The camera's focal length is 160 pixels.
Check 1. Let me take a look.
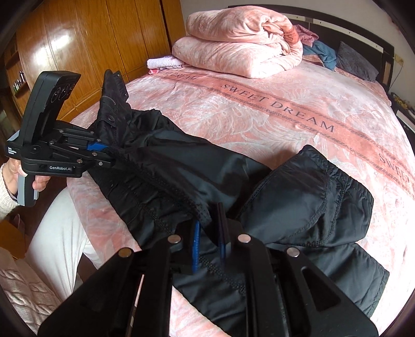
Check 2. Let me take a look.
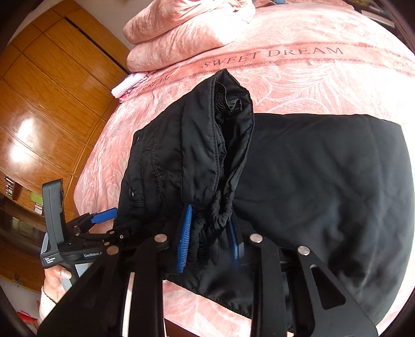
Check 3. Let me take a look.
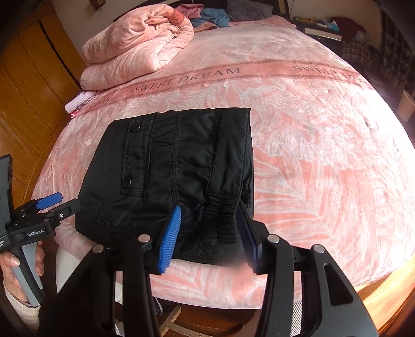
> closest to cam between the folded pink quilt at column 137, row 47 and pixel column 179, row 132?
Pixel column 179, row 132
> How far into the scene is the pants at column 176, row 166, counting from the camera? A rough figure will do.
About 0.19 meters
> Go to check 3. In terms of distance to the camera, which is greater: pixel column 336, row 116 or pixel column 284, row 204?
Pixel column 336, row 116
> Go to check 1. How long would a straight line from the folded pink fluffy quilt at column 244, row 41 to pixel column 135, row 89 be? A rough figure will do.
About 0.58 meters
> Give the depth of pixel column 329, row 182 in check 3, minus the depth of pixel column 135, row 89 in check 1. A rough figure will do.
-0.48 meters
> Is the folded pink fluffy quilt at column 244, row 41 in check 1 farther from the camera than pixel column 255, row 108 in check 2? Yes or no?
Yes
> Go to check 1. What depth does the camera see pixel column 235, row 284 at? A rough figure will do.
About 0.16 meters
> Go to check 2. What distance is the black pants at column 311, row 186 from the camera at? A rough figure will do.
About 0.11 meters
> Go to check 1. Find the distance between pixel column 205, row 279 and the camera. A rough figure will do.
About 0.17 meters
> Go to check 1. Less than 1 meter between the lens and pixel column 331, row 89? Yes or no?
Yes
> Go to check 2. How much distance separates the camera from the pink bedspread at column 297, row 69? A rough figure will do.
About 0.24 meters
